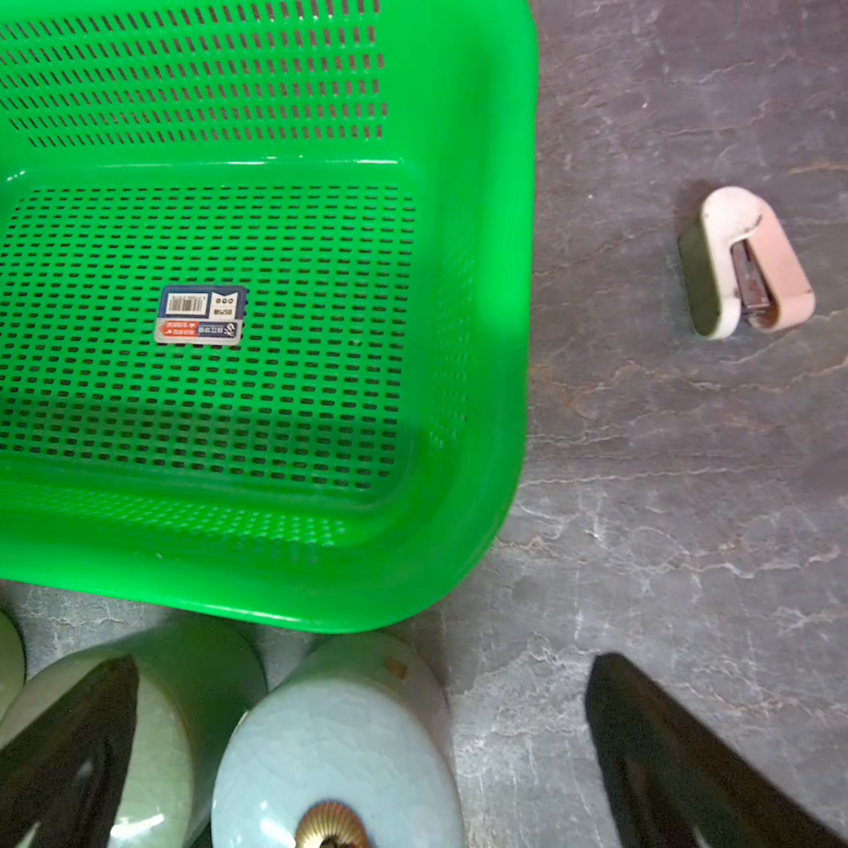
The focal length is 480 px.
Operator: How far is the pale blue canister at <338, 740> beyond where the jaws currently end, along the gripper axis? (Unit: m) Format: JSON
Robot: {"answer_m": 0.029}
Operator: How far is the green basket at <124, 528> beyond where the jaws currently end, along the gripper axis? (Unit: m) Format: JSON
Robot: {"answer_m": 0.091}
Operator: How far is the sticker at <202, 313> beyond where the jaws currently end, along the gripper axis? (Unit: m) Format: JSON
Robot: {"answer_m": 0.220}
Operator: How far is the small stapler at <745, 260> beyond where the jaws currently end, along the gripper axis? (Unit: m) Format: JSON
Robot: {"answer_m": 0.173}
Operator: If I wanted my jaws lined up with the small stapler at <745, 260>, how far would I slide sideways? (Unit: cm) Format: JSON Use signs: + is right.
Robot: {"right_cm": 18.5}
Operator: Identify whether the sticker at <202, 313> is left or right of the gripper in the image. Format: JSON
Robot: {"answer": "left"}
